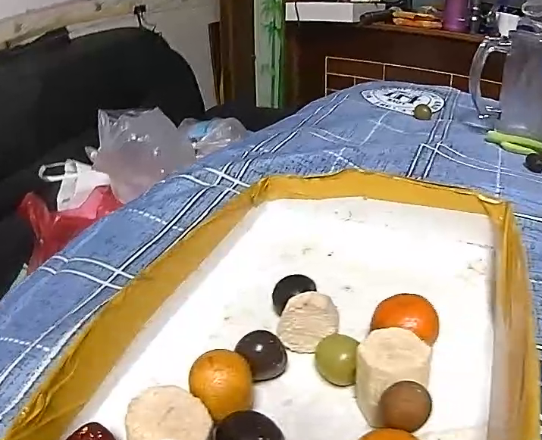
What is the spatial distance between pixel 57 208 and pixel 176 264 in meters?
0.795

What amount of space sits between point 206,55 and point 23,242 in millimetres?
1147

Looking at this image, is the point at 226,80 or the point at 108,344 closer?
the point at 108,344

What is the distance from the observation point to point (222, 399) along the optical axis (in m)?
0.182

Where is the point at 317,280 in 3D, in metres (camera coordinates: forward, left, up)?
(0.293, -0.029, -0.038)

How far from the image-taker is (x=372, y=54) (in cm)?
126.7

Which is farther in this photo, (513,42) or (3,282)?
(3,282)

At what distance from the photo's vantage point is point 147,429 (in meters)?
0.164

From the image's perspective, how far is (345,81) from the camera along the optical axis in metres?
1.355

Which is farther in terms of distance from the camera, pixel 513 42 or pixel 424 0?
pixel 424 0

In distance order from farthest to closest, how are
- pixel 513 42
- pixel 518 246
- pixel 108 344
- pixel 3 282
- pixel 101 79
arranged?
1. pixel 101 79
2. pixel 3 282
3. pixel 513 42
4. pixel 518 246
5. pixel 108 344

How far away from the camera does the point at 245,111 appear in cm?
143.5

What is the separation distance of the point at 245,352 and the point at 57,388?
0.090 meters

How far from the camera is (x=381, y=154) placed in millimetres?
466

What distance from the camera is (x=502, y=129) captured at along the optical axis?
540mm

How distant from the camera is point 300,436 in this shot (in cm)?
18.8

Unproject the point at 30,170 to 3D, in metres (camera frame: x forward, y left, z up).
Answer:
(0.936, 0.533, 0.132)

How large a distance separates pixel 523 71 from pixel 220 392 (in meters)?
0.519

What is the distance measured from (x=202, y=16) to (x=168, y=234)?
1577 mm

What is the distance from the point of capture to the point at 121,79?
1.187 m

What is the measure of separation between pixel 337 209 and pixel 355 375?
0.536 ft

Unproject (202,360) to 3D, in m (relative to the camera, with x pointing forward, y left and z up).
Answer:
(0.193, 0.031, -0.059)

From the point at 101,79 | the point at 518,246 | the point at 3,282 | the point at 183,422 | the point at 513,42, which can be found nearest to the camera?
the point at 183,422
